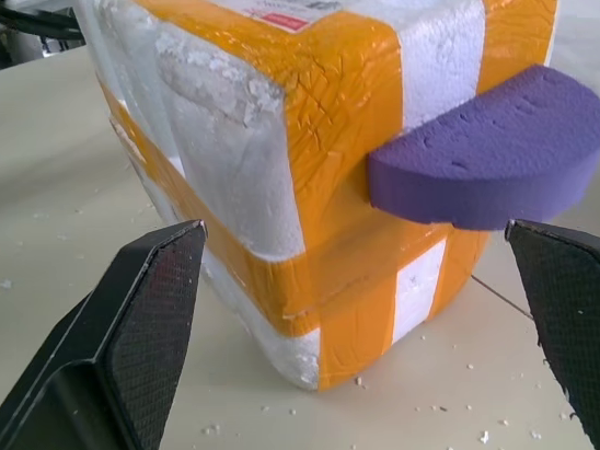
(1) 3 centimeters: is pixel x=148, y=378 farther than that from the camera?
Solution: Yes.
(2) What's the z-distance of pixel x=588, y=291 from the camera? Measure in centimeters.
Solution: About 7.5 centimeters.
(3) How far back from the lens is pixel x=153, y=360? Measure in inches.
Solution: About 2.8 inches.
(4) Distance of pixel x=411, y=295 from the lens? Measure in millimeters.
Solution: About 238 millimeters.
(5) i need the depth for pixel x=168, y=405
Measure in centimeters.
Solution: About 7.6 centimeters.
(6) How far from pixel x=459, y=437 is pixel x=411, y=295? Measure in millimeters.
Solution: About 76 millimeters.
